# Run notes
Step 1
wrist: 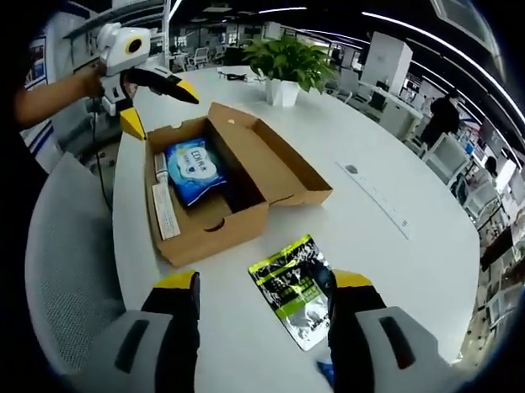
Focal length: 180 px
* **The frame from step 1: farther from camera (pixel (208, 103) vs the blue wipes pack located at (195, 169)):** pixel (208, 103)
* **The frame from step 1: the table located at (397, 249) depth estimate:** 30 centimetres
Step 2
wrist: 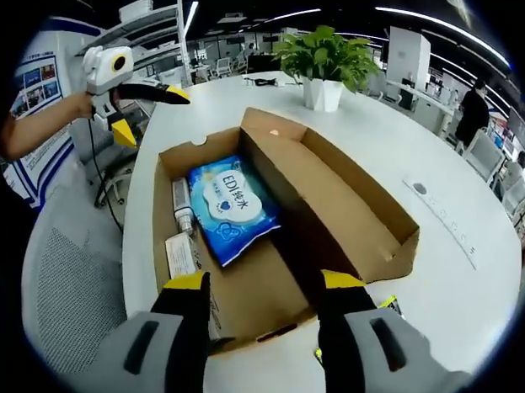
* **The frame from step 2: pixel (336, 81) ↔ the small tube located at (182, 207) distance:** 59 centimetres
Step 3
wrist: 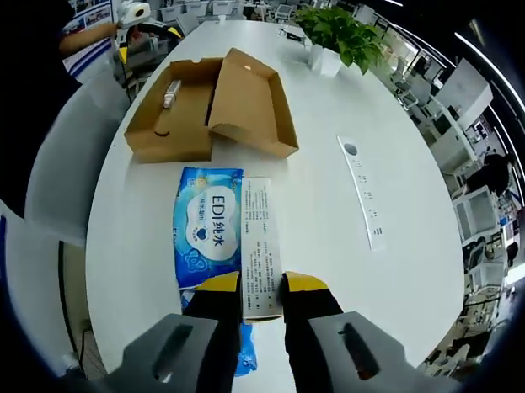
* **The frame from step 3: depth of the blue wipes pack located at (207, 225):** 24 centimetres
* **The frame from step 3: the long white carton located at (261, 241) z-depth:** 12 centimetres
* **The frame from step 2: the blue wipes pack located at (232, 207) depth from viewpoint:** 25 centimetres
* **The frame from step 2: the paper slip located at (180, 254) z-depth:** 16 centimetres
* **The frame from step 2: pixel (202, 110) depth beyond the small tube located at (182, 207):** 41 centimetres
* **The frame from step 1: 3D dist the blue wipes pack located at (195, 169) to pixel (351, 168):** 41 centimetres
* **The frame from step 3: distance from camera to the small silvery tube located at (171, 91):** 36 centimetres
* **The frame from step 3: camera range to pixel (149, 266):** 23 centimetres
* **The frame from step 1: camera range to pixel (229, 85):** 89 centimetres
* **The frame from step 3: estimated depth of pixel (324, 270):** 27 centimetres
